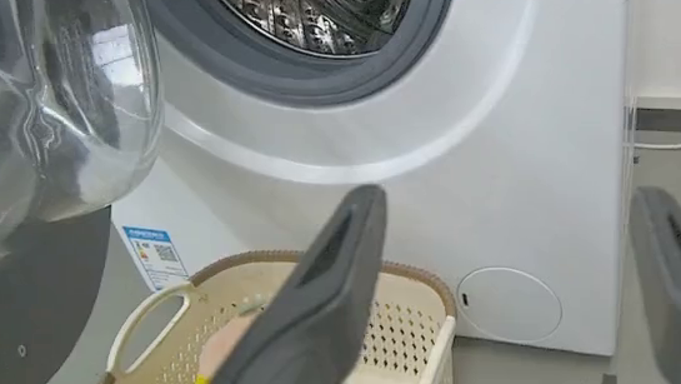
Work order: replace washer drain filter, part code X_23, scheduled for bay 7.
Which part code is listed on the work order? X_23
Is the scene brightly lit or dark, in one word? Bright
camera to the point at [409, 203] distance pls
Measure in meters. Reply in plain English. 0.60 metres from the camera.
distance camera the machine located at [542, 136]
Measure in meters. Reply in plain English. Maybe 0.50 metres.
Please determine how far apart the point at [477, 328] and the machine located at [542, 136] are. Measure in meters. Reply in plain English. They're about 0.26 metres apart.
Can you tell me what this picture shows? A gripper reaches toward a cream laundry basket in front of a white front-loading washing machine with its door open.
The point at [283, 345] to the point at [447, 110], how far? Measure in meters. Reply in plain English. I get 0.48 metres.
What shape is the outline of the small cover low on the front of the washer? Oval, nearly round
